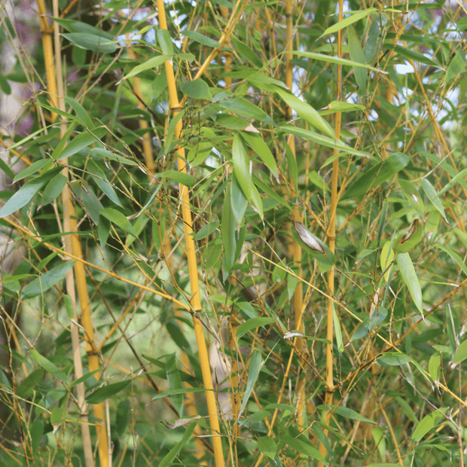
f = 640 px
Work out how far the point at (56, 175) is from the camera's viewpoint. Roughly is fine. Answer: ~78 centimeters
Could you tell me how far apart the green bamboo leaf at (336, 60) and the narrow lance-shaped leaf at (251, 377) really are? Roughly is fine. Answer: ~37 centimeters
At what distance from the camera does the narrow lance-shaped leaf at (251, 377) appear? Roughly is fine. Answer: ~75 centimeters
